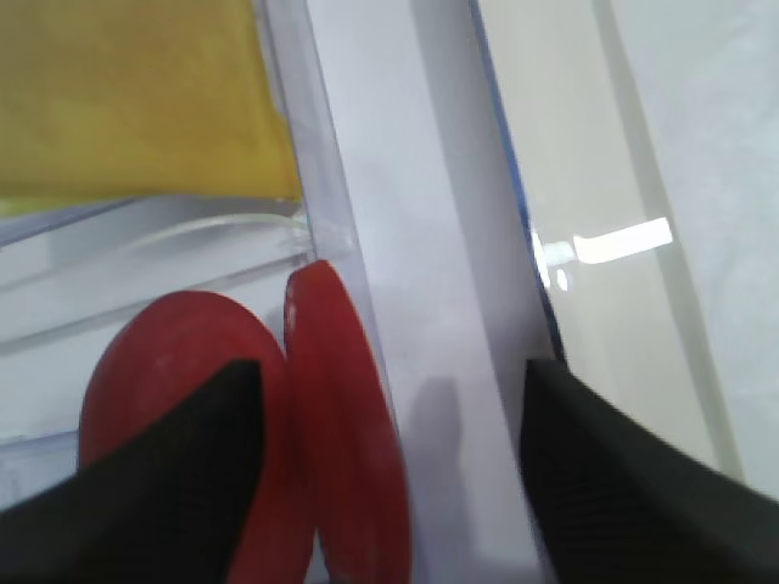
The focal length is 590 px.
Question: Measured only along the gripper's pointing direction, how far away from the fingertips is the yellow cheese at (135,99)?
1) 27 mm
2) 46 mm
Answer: 2

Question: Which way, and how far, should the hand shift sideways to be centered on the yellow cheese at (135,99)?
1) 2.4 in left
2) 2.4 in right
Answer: 1

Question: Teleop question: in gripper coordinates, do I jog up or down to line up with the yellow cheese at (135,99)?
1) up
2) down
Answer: 1

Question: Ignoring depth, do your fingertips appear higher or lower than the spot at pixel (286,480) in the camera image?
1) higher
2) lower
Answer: 1

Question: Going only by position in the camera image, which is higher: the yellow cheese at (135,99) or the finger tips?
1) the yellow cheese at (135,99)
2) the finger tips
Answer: 1

